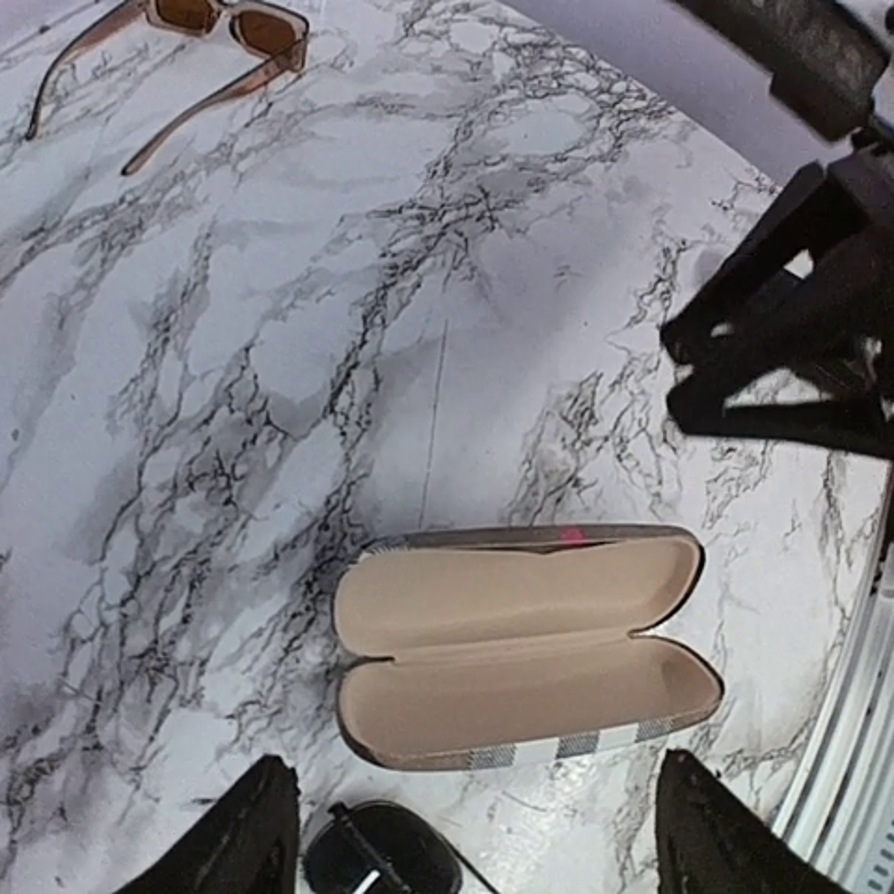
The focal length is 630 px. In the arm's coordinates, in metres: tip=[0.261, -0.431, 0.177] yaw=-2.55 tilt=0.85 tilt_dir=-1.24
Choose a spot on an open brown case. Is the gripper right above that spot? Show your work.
Open brown case: at (522, 645)
Spot straight below the gripper: (381, 741)
Gap right in the picture ≈ 0.067 m
Gap up in the picture ≈ 0.038 m
Picture right, in the arm's axes = (cos(yaw), sin(yaw)) = (cos(-2.55), sin(-2.55)) = (-0.830, -0.558)
Picture up, in the arm's axes = (-sin(yaw), cos(yaw)) = (0.558, -0.830)
Move = gap right × picture right + gap up × picture up = 0.067 × (-0.830, -0.558) + 0.038 × (0.558, -0.830) = (-0.034, -0.069) m
Target = tip + move = (0.261, -0.431) + (-0.034, -0.069) = (0.227, -0.500) m
Distance to move = √((-0.034)² + (-0.069)²) = 0.077 m
Lined up (within 0.02 m)? 0.077 ≥ 0.02, so no
